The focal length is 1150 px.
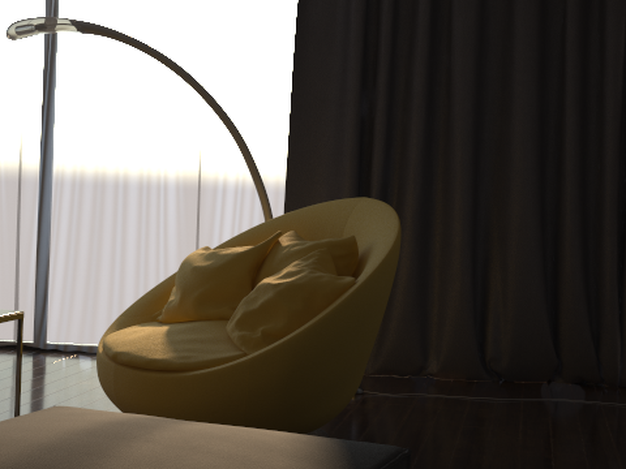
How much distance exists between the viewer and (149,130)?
679cm

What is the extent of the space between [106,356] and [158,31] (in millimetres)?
2731

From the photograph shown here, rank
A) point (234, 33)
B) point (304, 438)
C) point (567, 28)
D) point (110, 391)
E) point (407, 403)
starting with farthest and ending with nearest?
point (234, 33)
point (567, 28)
point (407, 403)
point (110, 391)
point (304, 438)

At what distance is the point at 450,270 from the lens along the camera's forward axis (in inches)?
249

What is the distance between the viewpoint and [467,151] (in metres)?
6.24

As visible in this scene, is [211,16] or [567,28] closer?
[567,28]

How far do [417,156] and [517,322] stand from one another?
1.06 meters

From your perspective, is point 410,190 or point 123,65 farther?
point 123,65

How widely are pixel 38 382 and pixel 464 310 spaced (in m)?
2.31

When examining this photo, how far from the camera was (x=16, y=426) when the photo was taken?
2.73 m

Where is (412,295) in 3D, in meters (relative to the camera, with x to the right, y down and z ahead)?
(0.55, 0.33, 6.37)

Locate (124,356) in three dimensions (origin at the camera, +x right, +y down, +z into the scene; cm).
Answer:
(-72, 47, 440)

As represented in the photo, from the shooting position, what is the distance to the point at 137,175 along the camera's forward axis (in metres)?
6.84

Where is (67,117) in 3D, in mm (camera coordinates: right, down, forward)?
(-1468, -698, 6829)

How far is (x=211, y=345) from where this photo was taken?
14.3 ft

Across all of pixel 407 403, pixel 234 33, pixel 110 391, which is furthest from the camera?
pixel 234 33

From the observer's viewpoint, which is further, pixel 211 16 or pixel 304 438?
pixel 211 16

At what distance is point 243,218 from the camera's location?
676 centimetres

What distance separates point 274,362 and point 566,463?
130cm

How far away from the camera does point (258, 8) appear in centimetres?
672

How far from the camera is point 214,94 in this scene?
6753 millimetres

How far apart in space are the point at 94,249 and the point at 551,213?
268 cm

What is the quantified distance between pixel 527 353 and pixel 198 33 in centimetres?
265
